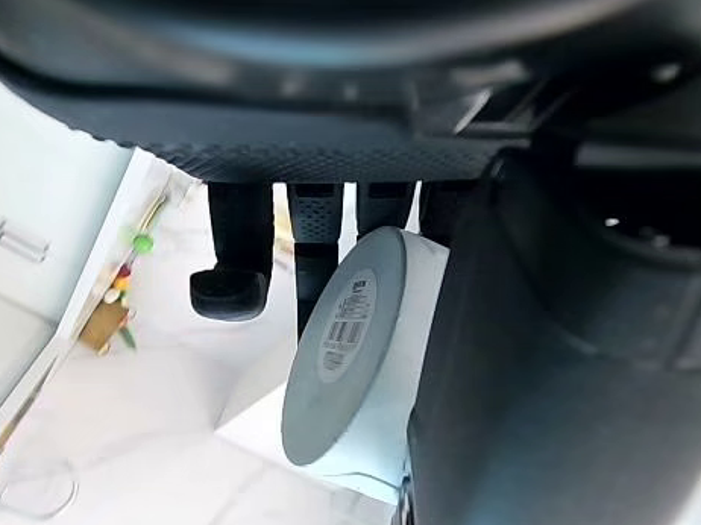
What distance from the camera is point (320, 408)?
96 mm

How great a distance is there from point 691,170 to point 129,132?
0.068 meters

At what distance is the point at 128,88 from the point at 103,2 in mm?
10

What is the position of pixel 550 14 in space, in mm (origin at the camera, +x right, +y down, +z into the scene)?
(18, -23, 45)

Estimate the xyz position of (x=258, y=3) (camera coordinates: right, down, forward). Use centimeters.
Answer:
(-0.9, -2.4, 4.5)

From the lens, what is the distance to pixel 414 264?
3.70 inches

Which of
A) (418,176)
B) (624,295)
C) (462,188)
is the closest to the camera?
(624,295)

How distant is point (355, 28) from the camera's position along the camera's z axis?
0.046 m

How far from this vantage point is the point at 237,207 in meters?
0.132

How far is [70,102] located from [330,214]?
97 mm

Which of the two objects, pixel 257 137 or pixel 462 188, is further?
pixel 462 188

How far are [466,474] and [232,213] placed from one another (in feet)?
0.328

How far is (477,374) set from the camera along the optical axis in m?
0.053

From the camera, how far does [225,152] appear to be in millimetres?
74

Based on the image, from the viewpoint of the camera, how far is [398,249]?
0.099 meters

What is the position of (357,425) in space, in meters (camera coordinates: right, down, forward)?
(0.001, 0.030, 0.083)

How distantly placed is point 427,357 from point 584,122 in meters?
0.036

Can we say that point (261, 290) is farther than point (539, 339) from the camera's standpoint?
Yes

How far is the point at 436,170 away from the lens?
0.270 feet

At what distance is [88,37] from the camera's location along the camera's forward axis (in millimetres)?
49

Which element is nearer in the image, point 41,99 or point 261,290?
point 41,99

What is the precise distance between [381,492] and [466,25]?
0.081 metres

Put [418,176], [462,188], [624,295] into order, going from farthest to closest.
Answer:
[462,188] → [418,176] → [624,295]
